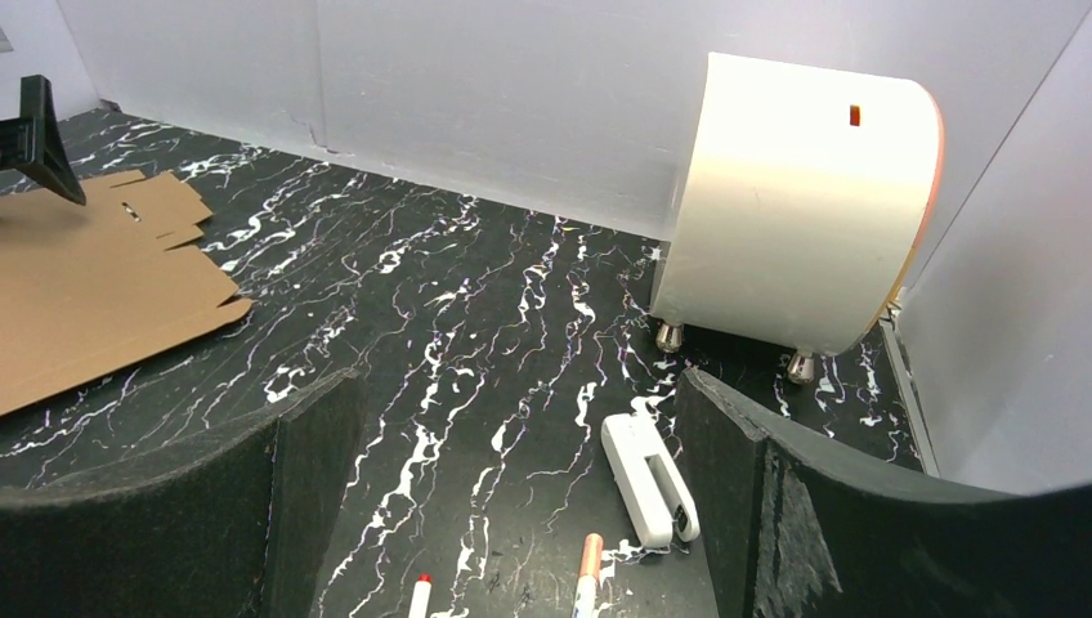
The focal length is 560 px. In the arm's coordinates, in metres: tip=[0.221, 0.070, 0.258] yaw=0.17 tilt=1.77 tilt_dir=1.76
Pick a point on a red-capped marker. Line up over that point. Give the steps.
Red-capped marker: at (423, 589)
Going straight down, the gripper lands: below the picture
Error right in the picture: about -0.045 m
Error up in the picture: about 0.057 m
Picture right, in the arm's axes = (cos(yaw), sin(yaw)) = (cos(0.17), sin(0.17)) = (0.986, 0.169)
Picture up, in the arm's axes = (-sin(yaw), cos(yaw)) = (-0.169, 0.986)
Move = error right * picture right + error up * picture up = -0.045 * (0.986, 0.169) + 0.057 * (-0.169, 0.986) = (-0.054, 0.049) m
Goal = tip + move = (0.221, 0.070) + (-0.054, 0.049) = (0.167, 0.119) m
Length of the move = sqrt((-0.054)^2 + 0.049^2) = 0.073 m
Lined up before the move (within 0.02 m)? 0.073 >= 0.02, so no
